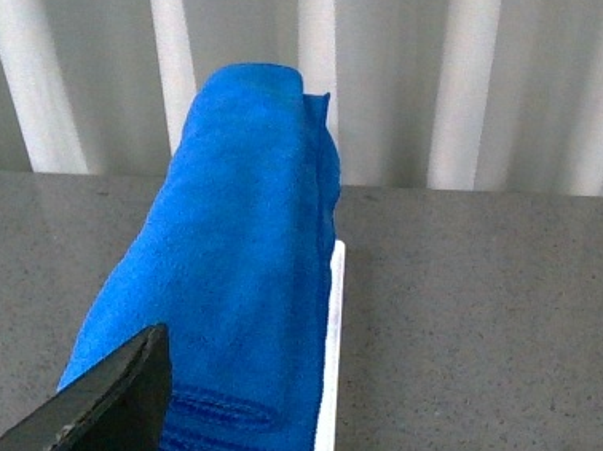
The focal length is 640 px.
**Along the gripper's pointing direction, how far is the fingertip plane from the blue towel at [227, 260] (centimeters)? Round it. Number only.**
20

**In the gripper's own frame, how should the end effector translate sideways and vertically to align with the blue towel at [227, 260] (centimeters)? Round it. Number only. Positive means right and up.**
[-8, -12]

